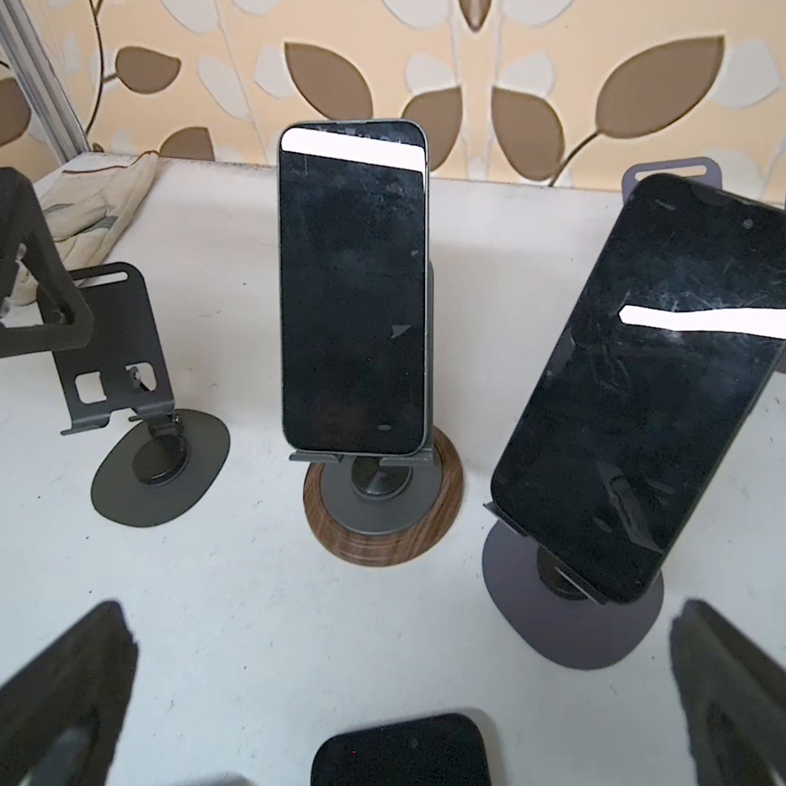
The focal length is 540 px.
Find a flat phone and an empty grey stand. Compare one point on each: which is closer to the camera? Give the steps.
Flat phone: at (401, 769), depth ≈ 22.4 cm
Empty grey stand: at (128, 355), depth ≈ 30.6 cm
Comparison: 22.4 < 30.6
Closer to the camera: flat phone
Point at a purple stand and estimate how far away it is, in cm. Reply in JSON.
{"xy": [558, 628], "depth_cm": 25.7}
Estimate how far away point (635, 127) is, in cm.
51.8
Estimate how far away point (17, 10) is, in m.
0.680
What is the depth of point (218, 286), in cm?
49.8
